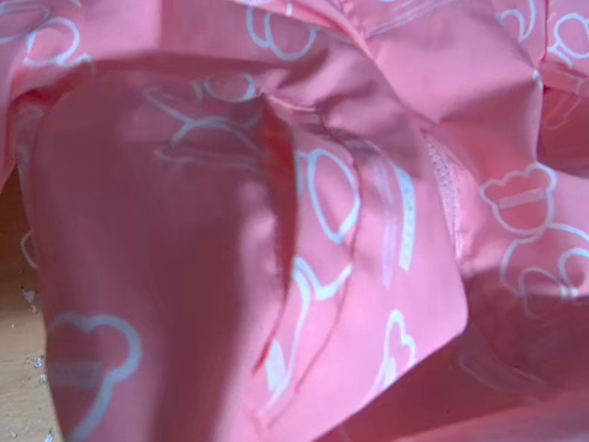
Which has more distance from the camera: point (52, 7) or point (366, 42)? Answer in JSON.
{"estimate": "point (366, 42)"}

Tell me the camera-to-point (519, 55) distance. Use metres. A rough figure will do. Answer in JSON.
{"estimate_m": 0.37}

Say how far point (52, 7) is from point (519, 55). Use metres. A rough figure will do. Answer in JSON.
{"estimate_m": 0.28}

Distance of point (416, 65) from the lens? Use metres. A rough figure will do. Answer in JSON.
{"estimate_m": 0.34}

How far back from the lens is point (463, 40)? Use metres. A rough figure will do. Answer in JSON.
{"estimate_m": 0.35}

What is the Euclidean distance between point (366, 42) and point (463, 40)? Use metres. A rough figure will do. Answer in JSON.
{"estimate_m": 0.06}

